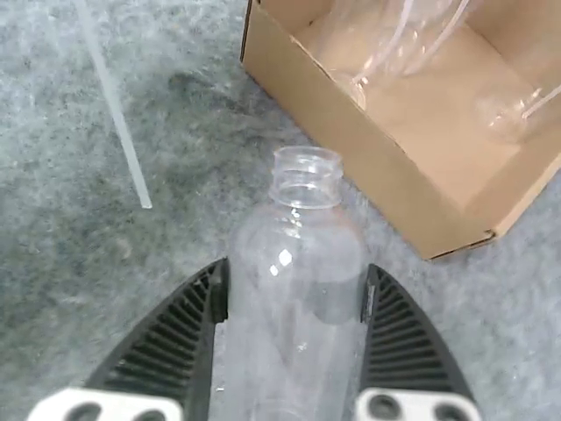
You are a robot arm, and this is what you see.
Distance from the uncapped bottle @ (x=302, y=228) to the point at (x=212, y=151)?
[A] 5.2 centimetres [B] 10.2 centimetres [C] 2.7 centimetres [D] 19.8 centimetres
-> [B] 10.2 centimetres
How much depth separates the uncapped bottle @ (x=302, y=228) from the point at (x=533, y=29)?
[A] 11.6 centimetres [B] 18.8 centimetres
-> [A] 11.6 centimetres
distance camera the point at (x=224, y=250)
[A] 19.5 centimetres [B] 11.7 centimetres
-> [A] 19.5 centimetres
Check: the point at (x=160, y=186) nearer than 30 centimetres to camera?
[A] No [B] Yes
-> [B] Yes
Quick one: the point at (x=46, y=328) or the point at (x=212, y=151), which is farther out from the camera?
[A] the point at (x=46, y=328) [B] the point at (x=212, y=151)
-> [B] the point at (x=212, y=151)
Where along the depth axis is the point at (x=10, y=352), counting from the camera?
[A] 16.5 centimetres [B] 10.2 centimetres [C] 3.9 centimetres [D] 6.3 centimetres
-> [A] 16.5 centimetres
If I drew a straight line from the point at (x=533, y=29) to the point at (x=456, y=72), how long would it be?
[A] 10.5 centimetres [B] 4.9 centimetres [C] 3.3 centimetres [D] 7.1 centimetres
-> [B] 4.9 centimetres
